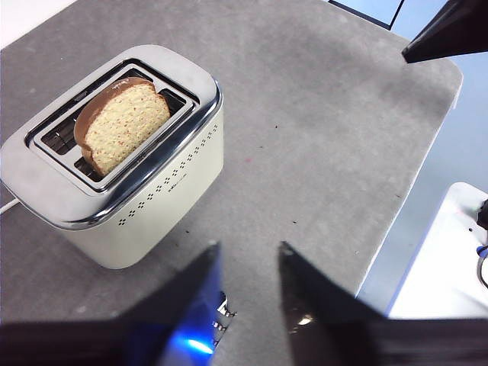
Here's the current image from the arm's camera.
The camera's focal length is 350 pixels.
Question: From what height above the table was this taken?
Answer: 19.8 inches.

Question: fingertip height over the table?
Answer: 14.7 inches.

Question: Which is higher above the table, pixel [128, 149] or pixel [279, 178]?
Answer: Pixel [128, 149].

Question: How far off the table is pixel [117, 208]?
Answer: 6.7 inches.

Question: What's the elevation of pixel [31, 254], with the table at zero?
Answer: 0.0 inches.

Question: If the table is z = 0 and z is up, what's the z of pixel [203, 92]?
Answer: 7.0 inches.

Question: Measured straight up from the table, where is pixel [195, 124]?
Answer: 7.0 inches.

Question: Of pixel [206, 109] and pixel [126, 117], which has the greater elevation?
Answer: Pixel [126, 117].

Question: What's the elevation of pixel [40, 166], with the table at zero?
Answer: 7.0 inches.

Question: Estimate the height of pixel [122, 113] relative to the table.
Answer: 8.3 inches.

